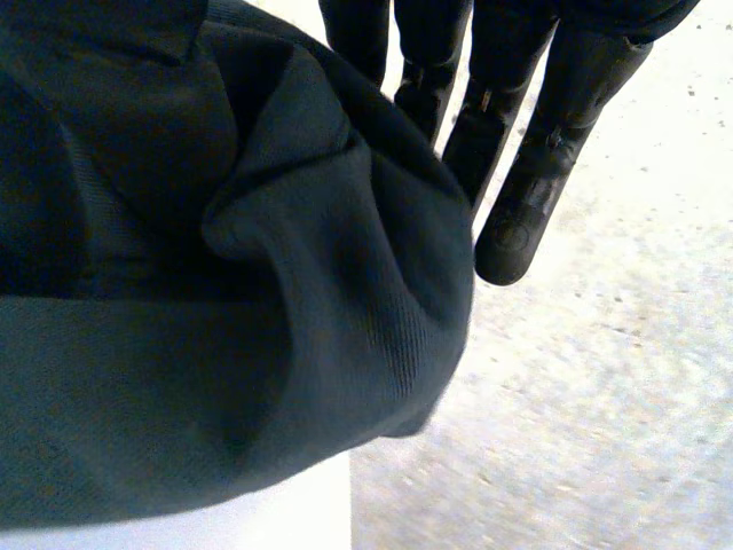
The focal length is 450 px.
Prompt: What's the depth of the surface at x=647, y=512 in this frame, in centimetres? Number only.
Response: 60.7

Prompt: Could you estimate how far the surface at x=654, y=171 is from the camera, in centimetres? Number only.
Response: 47.9

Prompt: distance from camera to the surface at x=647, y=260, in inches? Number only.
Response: 19.9

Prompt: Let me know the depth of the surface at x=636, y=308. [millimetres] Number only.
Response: 523

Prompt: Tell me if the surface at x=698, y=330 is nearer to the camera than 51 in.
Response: Yes

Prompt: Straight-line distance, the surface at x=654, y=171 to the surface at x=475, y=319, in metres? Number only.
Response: 0.247

